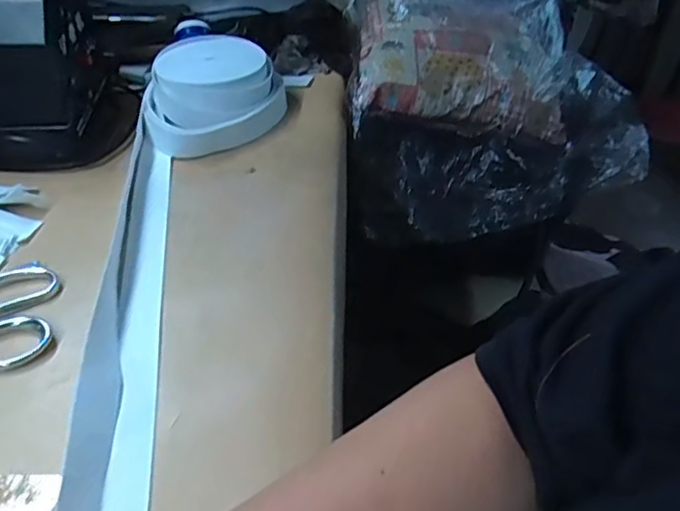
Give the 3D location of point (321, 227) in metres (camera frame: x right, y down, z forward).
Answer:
(-0.015, -0.028, 0.539)

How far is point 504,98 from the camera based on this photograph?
2.220 ft

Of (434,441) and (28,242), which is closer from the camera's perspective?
(434,441)

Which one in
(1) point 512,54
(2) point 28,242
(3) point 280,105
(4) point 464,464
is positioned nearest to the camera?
(4) point 464,464

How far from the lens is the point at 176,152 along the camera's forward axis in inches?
23.12

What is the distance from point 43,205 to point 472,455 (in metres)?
0.451

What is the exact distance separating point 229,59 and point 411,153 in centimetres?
25.6

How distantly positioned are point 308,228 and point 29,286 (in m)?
0.229

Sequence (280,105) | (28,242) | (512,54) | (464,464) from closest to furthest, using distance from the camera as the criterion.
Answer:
1. (464,464)
2. (28,242)
3. (280,105)
4. (512,54)

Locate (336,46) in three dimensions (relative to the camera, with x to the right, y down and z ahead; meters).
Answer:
(-0.004, -0.273, 0.712)

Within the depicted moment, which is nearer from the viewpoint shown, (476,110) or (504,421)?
(504,421)

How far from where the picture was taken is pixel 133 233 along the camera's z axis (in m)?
0.516

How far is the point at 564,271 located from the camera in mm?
1112

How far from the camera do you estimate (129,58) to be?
669 millimetres

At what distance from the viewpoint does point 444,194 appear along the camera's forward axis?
0.742 metres

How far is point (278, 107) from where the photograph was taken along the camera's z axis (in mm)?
632

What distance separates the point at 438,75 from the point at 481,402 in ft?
1.606

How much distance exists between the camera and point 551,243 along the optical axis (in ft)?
3.917

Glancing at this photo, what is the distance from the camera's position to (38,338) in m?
0.442

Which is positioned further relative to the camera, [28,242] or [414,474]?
[28,242]

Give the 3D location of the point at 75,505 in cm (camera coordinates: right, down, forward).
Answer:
(-14.7, 13.9, 34.9)

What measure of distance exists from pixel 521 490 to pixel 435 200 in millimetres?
510

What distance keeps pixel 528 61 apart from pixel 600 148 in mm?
164
